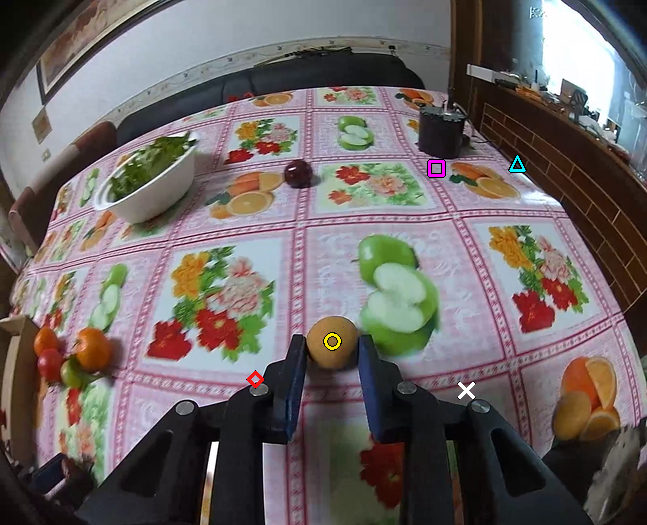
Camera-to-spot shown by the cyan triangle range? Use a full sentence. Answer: In this image, the depth of the spot shown by the cyan triangle is roughly 651 millimeters.
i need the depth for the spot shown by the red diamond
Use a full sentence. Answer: The estimated depth of the spot shown by the red diamond from the camera is 122 millimeters.
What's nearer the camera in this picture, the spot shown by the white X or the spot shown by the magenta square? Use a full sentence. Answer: From the camera's viewpoint, the closer of the spot shown by the white X and the spot shown by the magenta square is the spot shown by the white X.
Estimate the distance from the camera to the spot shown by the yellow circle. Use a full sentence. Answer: The spot shown by the yellow circle is at a depth of 110 millimeters.
